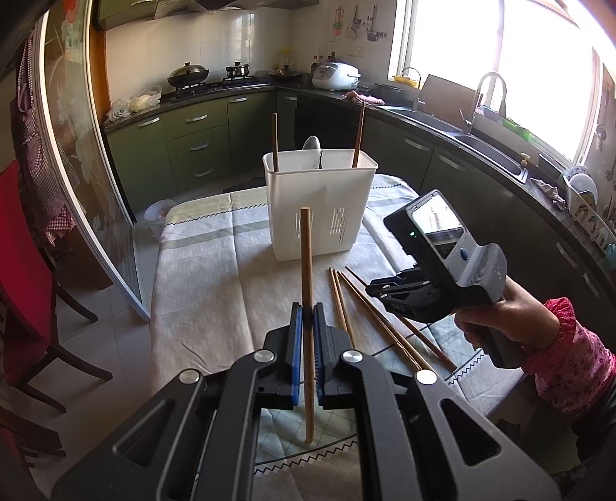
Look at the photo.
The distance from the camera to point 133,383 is 74cm.
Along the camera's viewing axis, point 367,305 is 32cm out.
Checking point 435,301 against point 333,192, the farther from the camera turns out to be point 333,192.
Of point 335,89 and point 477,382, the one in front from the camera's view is point 477,382.
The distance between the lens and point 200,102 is 124cm.
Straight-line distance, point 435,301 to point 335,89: 161cm.
